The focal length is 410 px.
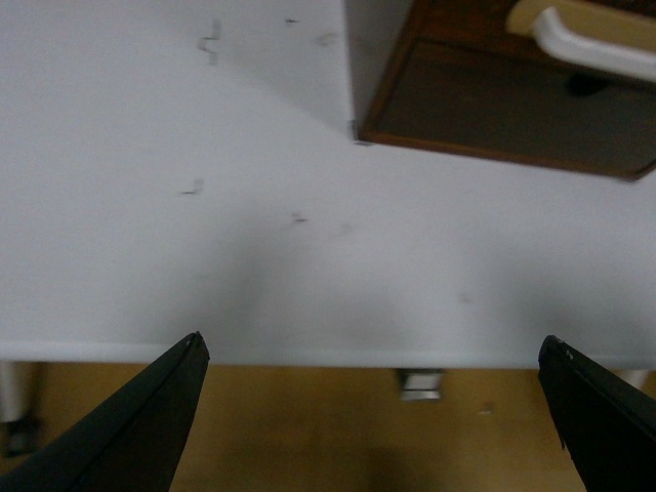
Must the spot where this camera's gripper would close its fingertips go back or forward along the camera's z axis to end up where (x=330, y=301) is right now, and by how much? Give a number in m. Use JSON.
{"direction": "forward", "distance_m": 0.226}

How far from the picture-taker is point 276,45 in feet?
1.470

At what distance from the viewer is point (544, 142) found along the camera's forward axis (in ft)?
1.338

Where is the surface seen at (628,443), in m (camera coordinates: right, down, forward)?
(0.054, 0.034, 0.073)

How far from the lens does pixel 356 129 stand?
0.401 meters

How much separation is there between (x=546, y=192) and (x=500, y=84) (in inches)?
5.99

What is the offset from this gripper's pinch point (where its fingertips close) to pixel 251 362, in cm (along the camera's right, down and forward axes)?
(-6.4, 5.8, 19.2)

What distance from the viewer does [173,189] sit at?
342 mm

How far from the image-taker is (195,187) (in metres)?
0.347

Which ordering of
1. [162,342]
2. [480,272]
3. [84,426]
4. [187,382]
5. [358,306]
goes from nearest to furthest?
[84,426], [187,382], [162,342], [358,306], [480,272]

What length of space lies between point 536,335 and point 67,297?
37.6cm

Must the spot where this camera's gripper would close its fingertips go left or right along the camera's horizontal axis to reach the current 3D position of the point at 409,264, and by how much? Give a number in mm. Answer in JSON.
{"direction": "right", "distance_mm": 63}

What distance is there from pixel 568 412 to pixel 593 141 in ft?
1.355

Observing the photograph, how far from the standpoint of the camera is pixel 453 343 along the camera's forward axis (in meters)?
0.337

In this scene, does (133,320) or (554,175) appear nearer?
(133,320)

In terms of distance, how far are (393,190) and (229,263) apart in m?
0.170

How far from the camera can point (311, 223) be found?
1.166ft

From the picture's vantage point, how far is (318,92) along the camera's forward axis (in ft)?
1.401

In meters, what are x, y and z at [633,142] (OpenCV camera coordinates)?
(0.310, -0.110, 0.410)

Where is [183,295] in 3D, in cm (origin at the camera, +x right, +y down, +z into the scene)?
(-10.7, 3.2, 30.3)

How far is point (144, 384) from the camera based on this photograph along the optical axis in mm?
79

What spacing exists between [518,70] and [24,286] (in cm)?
40.3

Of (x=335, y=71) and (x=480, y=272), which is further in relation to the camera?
(x=335, y=71)

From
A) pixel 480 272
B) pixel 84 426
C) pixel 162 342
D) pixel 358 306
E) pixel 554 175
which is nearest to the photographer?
pixel 84 426

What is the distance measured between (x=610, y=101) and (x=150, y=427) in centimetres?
43.1

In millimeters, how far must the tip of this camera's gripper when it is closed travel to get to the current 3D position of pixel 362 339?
225

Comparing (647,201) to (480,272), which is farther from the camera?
(647,201)
